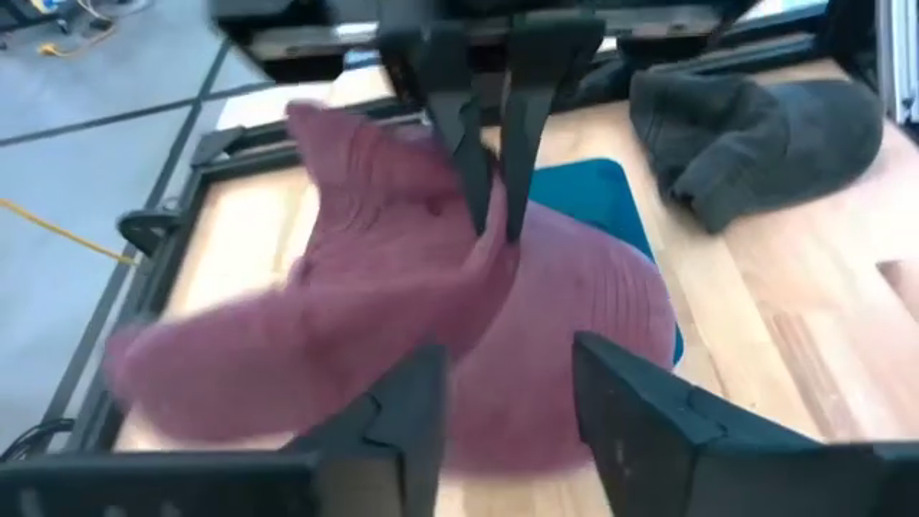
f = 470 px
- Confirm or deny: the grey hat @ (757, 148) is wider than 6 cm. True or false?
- True
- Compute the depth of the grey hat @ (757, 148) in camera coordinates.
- 375 mm
